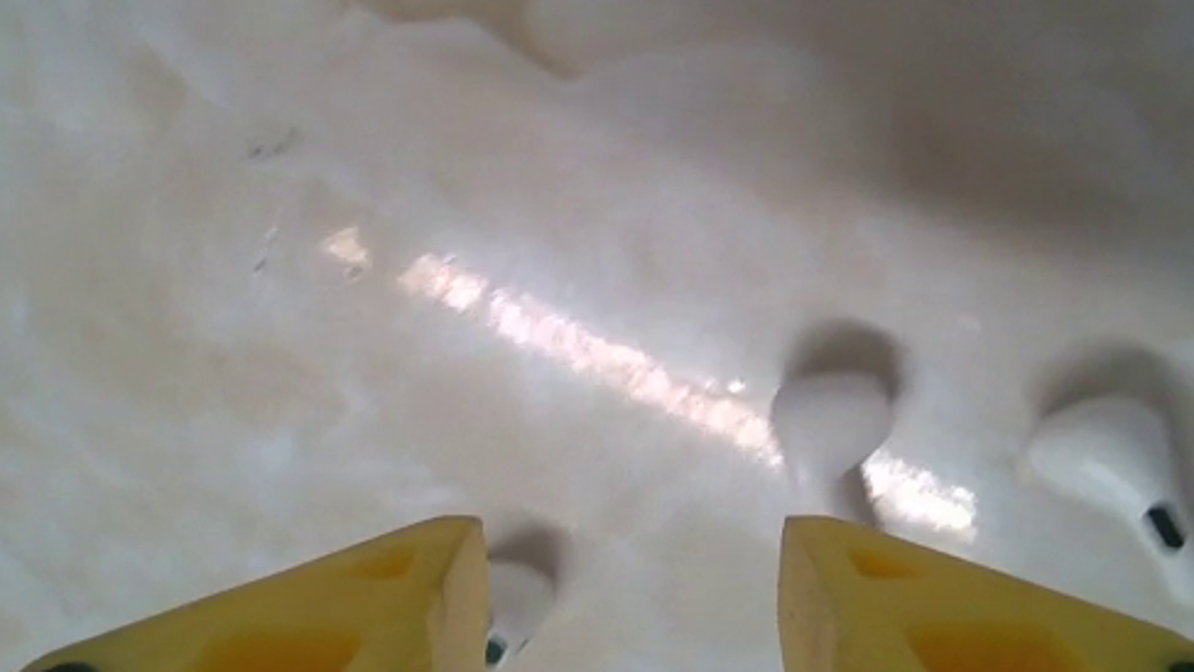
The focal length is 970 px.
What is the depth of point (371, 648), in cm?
6.6
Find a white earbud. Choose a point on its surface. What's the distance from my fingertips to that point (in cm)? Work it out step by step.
Where the fingertips would meet: pixel (634, 563), depth ≈ 9.3 cm
White earbud: pixel (832, 420), depth ≈ 13.6 cm
Ahead = object depth - fingertip depth = 13.6 - 9.3 = 4.3 cm
Right of the fingertips ≈ 2.8 cm
Down from the fingertips ≈ -0.4 cm
Total distance = sqrt(ahead^2 + right^2 + down^2) = sqrt(4.3^2 + 2.8^2 + (-0.4)^2) = 5.1 cm
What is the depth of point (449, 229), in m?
0.145
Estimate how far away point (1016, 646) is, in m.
0.070
